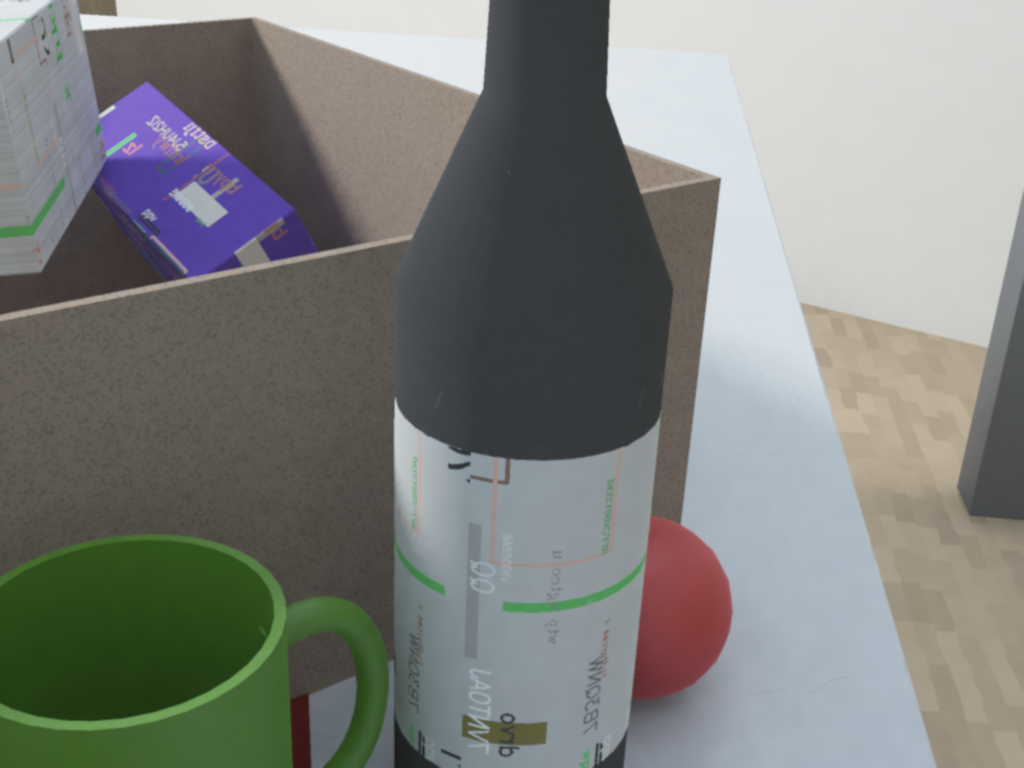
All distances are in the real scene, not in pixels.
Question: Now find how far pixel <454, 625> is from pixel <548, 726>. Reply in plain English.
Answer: The direct distance between pixel <548, 726> and pixel <454, 625> works out to 1.7 inches.

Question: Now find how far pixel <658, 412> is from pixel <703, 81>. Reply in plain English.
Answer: The direct distance between pixel <703, 81> and pixel <658, 412> works out to 47.5 inches.

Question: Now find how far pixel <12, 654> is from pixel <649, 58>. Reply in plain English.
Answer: The direct distance between pixel <649, 58> and pixel <12, 654> works out to 54.4 inches.

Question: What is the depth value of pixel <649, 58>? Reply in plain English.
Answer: The distance from the camera to pixel <649, 58> is 62.9 inches.

